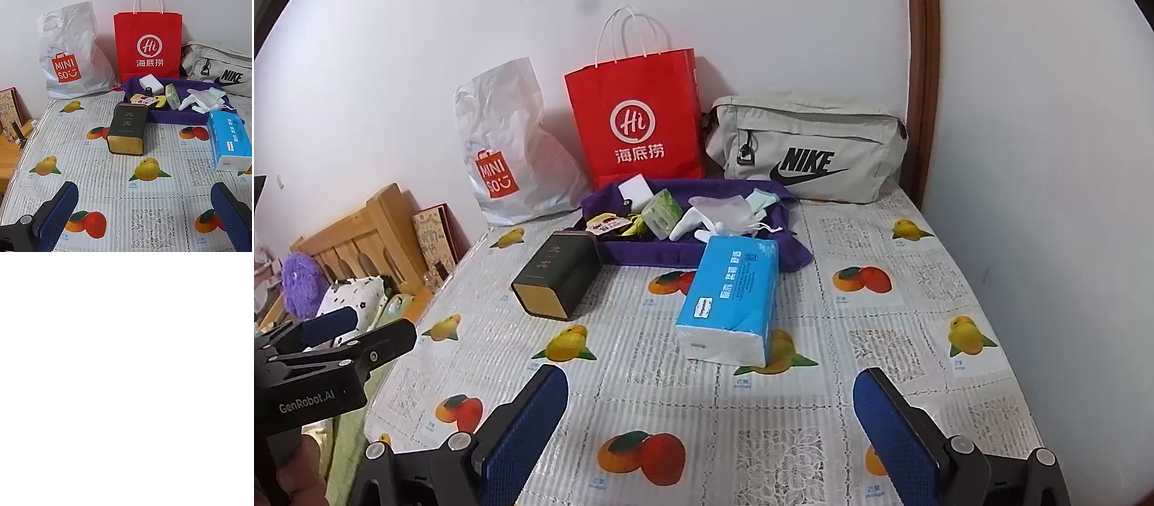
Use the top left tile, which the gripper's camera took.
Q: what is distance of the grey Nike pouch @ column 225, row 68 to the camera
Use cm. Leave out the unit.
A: 55
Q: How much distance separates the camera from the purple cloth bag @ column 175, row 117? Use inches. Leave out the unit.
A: 18
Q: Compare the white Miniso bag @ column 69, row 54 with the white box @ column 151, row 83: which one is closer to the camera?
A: white Miniso bag
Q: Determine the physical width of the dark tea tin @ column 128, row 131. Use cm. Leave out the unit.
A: 8
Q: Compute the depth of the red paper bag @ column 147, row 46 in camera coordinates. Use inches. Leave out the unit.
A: 21
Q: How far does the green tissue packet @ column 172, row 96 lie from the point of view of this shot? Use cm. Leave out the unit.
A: 49
